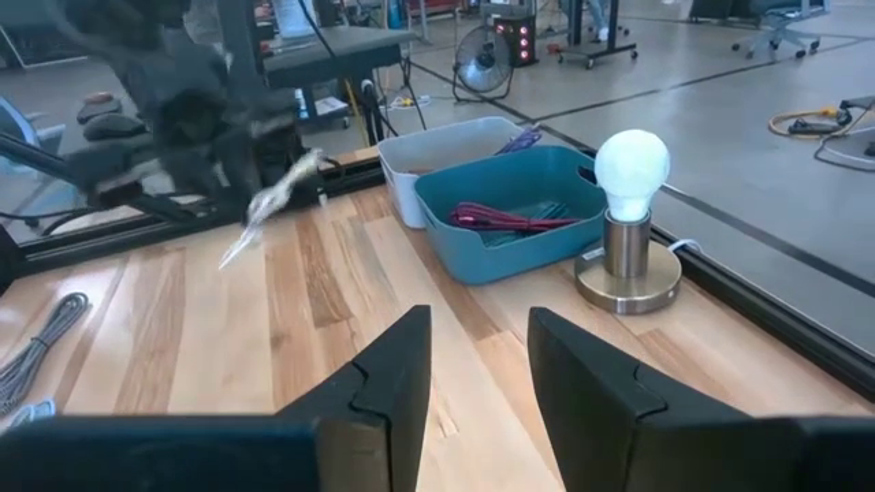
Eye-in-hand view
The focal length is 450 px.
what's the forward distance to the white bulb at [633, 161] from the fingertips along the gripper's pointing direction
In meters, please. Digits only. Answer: 0.259
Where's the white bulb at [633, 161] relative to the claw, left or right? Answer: right
